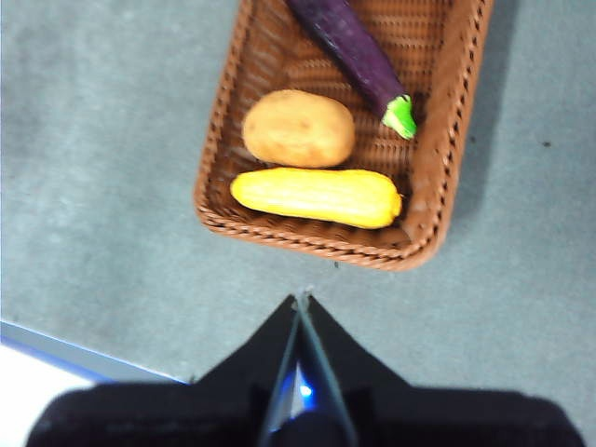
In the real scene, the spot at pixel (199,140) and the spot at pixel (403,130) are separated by 7.9 in, point to point.
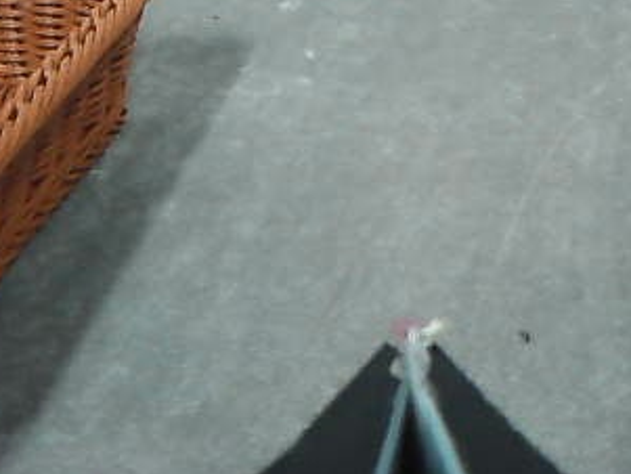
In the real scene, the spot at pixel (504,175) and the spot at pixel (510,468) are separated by 10.5 in, point to point.
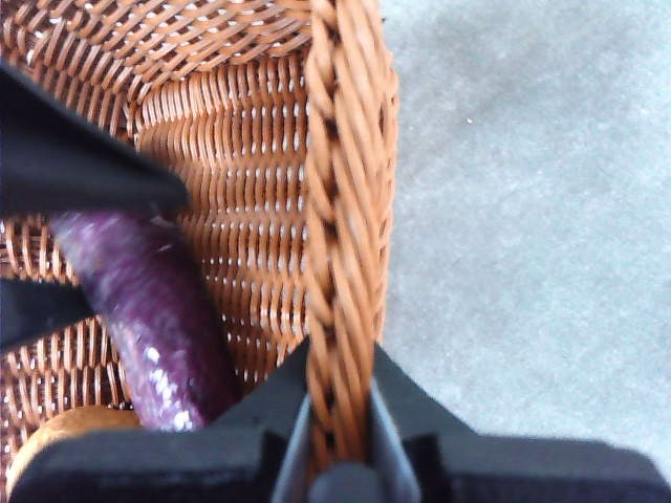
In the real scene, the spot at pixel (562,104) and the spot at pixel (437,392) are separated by 5.9 in, point to point.
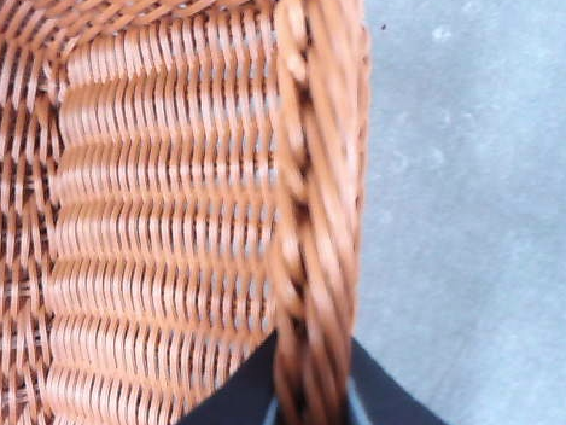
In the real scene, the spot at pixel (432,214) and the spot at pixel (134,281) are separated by 7.5 in, point to point.
